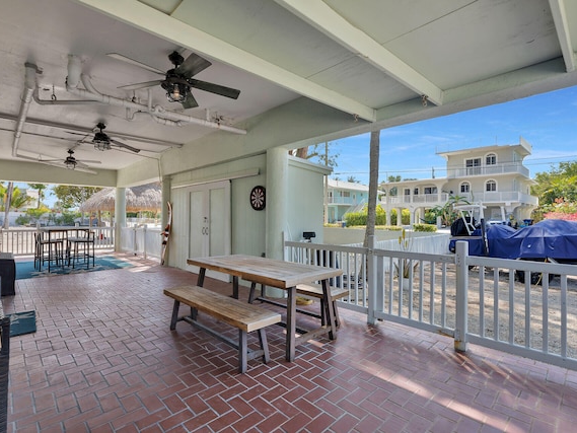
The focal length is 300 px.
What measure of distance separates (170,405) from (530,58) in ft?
13.9

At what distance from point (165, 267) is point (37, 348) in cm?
515

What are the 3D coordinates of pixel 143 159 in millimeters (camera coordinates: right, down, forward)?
(-4542, -1772, 9068)

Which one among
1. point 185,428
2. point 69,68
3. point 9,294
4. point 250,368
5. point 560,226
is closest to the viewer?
point 185,428

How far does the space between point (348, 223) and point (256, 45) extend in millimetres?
17586

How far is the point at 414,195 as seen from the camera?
22683 mm

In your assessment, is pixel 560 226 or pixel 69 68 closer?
pixel 69 68

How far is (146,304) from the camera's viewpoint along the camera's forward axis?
4.47 meters

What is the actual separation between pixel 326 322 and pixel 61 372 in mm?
2574

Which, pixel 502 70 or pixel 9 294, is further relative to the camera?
pixel 9 294

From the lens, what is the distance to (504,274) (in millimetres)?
7696

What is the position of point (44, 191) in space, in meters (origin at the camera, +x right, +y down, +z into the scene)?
(-20.81, -2.15, 24.39)

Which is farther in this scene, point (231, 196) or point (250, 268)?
point (231, 196)

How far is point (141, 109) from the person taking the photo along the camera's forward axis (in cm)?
397

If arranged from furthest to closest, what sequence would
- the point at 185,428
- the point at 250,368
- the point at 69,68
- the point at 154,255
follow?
1. the point at 154,255
2. the point at 69,68
3. the point at 250,368
4. the point at 185,428

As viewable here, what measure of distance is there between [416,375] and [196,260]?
8.92ft

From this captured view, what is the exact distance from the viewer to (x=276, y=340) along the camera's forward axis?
327 centimetres

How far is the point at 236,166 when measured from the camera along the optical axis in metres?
5.97

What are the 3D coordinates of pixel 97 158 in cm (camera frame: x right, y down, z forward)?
(-591, -179, 893)

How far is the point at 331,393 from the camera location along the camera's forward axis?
89.1 inches

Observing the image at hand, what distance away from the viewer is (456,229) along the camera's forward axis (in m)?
8.83

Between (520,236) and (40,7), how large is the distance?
8.60 metres

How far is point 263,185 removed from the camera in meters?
5.41
